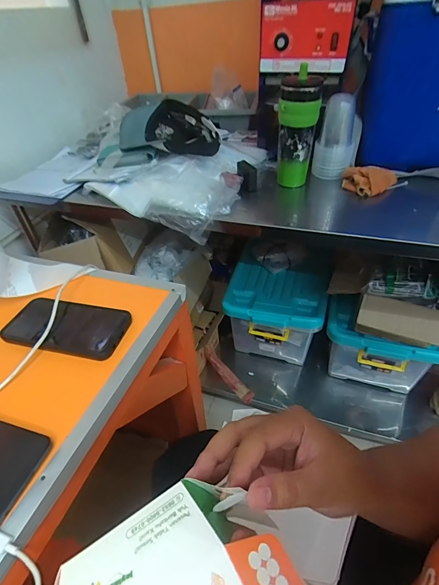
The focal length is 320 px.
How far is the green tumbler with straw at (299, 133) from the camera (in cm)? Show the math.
Edges: (306, 62), (287, 188)
Real span ≈ 28.0 cm
Span in pixels = √((306 − 287)² + (188 − 62)²) = 127 px
Distance = focal length × real span / span in pixels = 320 × 28.0 / 127 = 70.6 cm
